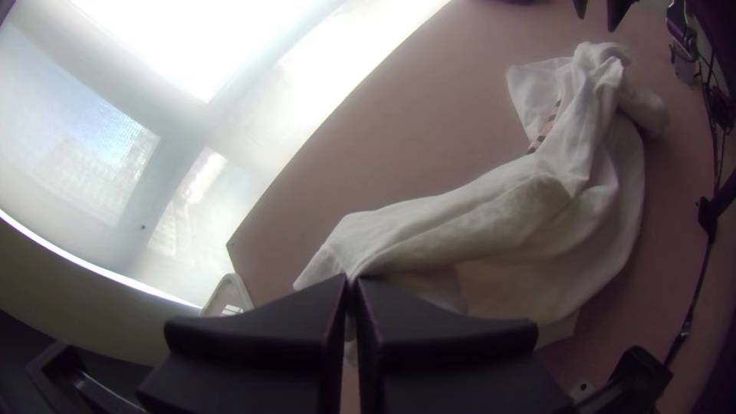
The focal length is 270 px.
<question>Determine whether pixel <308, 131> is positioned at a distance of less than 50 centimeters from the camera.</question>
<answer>nope</answer>
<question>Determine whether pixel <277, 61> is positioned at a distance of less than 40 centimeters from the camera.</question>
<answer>nope</answer>
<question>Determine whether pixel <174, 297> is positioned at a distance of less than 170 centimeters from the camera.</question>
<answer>yep</answer>
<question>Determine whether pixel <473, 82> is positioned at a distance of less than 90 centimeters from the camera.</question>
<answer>yep</answer>
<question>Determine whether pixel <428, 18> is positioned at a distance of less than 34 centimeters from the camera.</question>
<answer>nope</answer>
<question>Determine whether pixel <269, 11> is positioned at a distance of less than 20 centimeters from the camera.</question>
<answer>nope</answer>
